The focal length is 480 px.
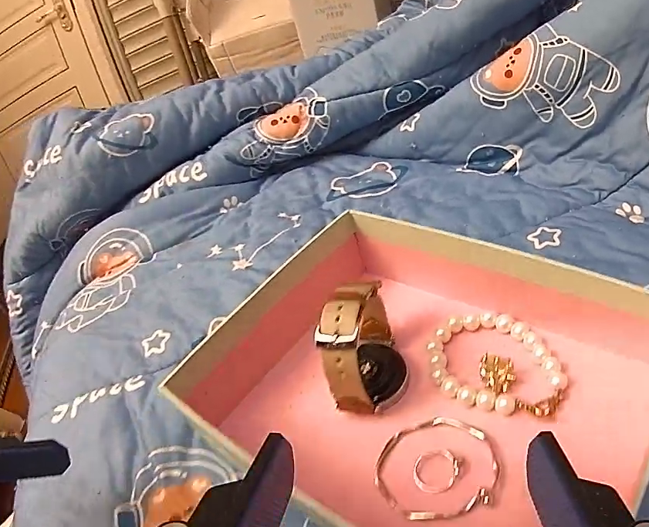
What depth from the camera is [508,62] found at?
0.318 meters

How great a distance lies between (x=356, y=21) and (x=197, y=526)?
0.657 m

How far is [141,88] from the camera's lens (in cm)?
143.7

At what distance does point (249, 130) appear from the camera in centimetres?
42.4

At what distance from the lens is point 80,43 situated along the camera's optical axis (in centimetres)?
177.5

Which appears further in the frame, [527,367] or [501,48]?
[501,48]

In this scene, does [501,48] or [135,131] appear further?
[135,131]

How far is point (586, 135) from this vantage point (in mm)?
301

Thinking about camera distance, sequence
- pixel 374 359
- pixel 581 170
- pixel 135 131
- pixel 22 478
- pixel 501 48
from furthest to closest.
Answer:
pixel 135 131, pixel 501 48, pixel 581 170, pixel 374 359, pixel 22 478

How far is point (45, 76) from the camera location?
5.935ft

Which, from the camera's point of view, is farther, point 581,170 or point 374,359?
point 581,170

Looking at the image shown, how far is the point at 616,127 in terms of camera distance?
0.936 ft

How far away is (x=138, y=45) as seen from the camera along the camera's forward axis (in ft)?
4.410

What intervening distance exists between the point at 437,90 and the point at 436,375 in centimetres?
26.6

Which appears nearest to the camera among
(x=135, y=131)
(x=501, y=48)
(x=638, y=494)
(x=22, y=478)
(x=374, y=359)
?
(x=638, y=494)

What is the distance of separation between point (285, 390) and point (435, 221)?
158 mm

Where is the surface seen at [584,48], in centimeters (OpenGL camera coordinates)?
(17.1, 15.6, -27.0)

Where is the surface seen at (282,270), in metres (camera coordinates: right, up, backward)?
(-0.023, -0.003, -0.253)

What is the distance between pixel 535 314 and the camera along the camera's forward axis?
0.742 ft

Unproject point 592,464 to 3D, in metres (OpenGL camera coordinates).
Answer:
(0.113, -0.085, -0.166)

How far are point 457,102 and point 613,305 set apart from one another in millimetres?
226

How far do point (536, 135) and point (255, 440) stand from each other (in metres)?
0.292

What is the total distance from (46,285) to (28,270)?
0.027 m
